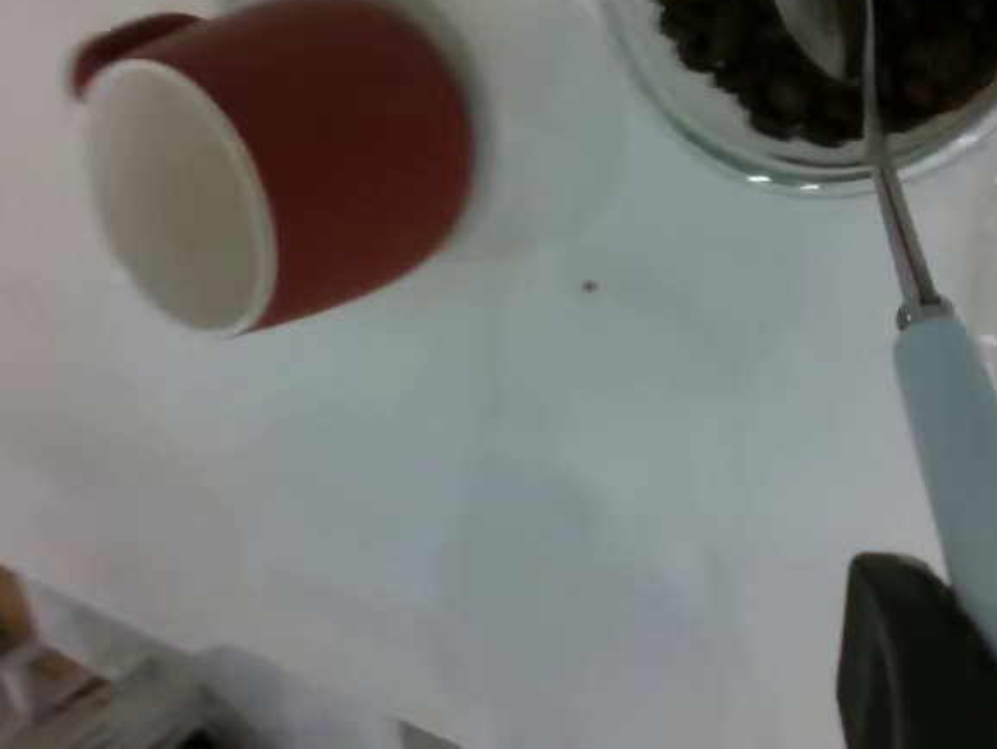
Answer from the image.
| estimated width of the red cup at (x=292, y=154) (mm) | 112 |
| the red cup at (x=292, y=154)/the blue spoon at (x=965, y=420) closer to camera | blue spoon |
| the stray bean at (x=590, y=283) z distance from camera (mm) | 331 |
